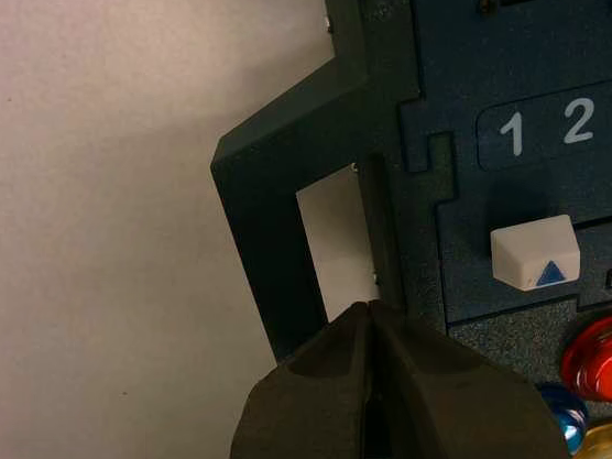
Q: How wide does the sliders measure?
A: 1.9 cm
